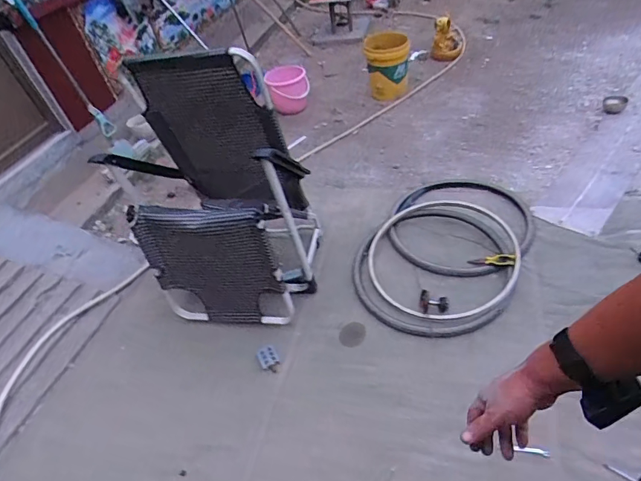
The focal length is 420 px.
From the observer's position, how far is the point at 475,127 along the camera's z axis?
2.161 m

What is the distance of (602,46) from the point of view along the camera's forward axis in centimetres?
204.0

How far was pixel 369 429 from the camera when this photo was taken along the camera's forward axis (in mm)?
1314

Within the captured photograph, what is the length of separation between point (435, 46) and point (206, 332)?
1956 millimetres

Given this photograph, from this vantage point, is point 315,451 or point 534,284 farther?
point 534,284

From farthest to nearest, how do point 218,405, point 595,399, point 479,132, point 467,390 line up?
point 479,132 > point 218,405 > point 467,390 > point 595,399

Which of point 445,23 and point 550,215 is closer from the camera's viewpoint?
point 550,215

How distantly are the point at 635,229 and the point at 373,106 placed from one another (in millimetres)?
1604

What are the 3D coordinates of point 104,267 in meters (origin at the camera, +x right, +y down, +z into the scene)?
(-1.030, 0.132, 2.079)

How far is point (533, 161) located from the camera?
1833 mm

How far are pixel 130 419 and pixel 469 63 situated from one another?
2394 mm

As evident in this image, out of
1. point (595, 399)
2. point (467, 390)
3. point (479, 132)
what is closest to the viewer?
point (595, 399)

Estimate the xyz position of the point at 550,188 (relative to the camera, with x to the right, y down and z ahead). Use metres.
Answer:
(0.967, -0.217, 1.727)

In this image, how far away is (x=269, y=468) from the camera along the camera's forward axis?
1.296 meters

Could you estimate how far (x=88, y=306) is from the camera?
188.4cm

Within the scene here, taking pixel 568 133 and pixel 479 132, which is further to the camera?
pixel 479 132

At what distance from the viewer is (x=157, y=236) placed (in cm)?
147.5

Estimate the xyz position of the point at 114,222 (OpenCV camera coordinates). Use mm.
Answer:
(-1113, -97, 2349)

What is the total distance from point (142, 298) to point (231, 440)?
2.566ft

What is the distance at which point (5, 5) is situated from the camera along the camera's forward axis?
2.081 meters

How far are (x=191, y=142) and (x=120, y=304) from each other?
780mm

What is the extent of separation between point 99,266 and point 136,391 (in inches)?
29.99

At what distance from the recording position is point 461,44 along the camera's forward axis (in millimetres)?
2476
